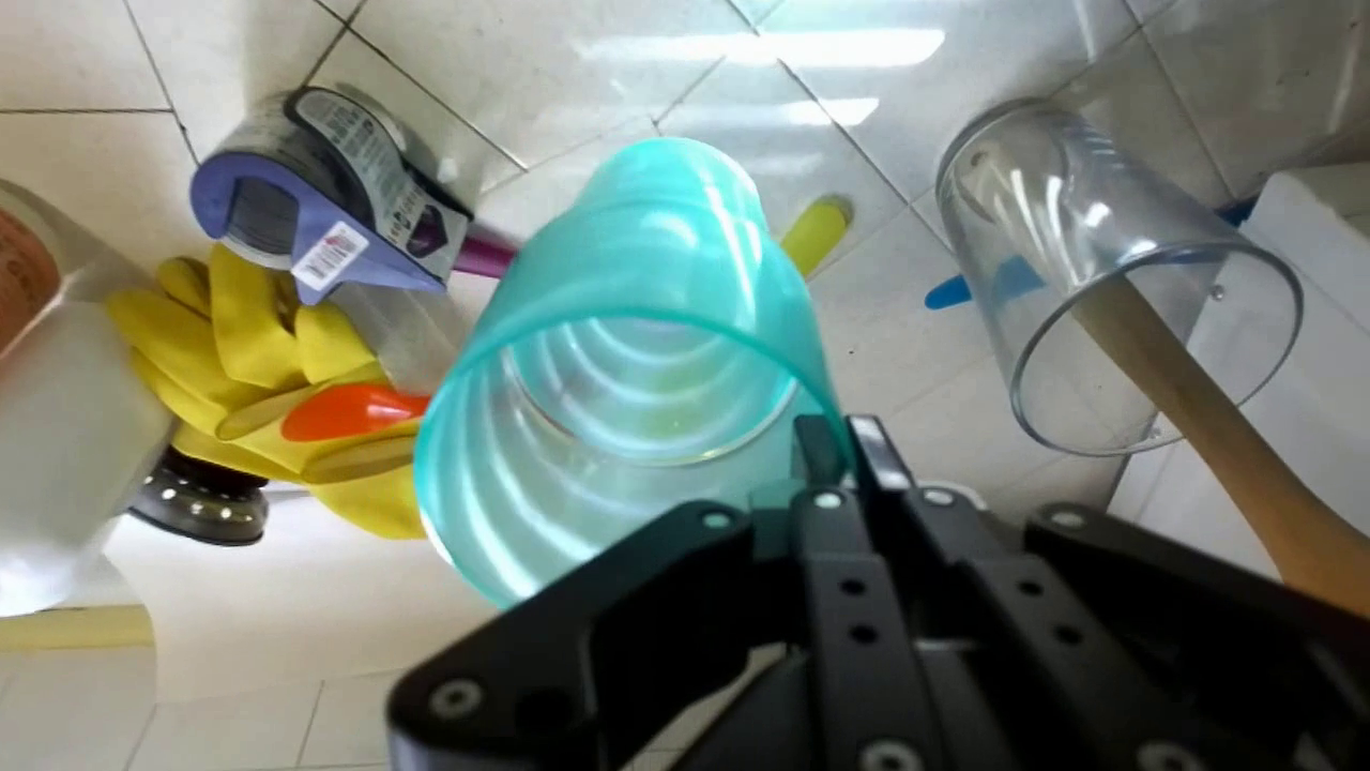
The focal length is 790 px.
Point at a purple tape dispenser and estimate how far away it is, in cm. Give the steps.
Position in the image: (321, 202)
Edges: (290, 271), (394, 127)
Size in pixels = sqrt((394 - 290)**2 + (271 - 127)**2) = 178 px
Real size ~ 7.0 cm
Depth = focal length * real size / size in pixels = 790 * 7.0 / 178 = 31.1 cm
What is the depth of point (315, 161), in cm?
28.2
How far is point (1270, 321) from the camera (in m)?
0.253
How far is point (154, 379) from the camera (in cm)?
34.7
